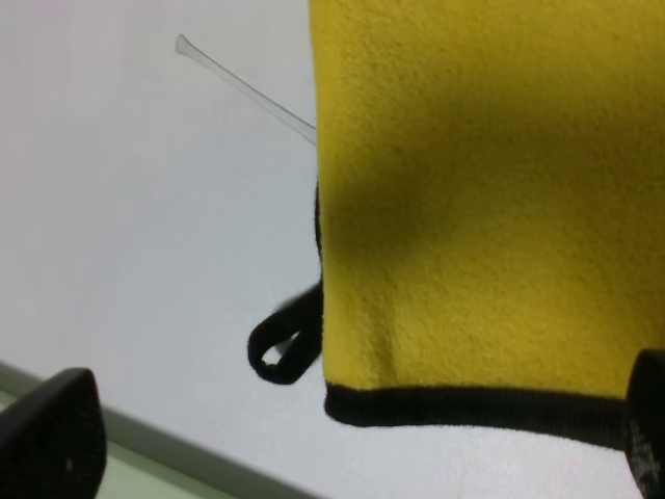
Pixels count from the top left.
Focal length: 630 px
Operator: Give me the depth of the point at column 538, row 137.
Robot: 16.1 centimeters
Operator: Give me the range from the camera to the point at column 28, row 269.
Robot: 27.3 centimeters
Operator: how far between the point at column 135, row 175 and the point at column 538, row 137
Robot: 15.0 centimeters
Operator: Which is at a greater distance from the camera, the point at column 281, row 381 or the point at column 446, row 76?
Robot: The point at column 281, row 381
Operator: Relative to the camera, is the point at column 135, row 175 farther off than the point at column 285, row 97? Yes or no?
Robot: Yes
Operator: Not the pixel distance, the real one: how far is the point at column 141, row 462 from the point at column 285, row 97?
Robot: 13.3 centimeters
